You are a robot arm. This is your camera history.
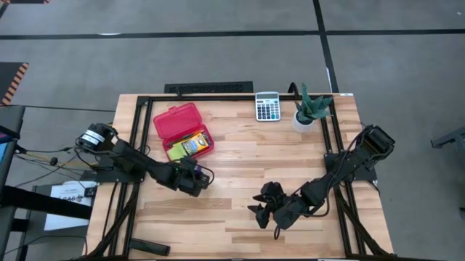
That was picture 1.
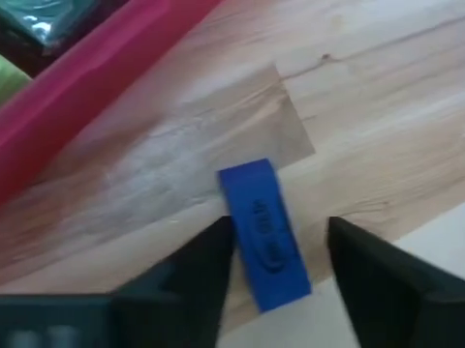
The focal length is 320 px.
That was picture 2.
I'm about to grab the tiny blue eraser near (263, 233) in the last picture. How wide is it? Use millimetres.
16
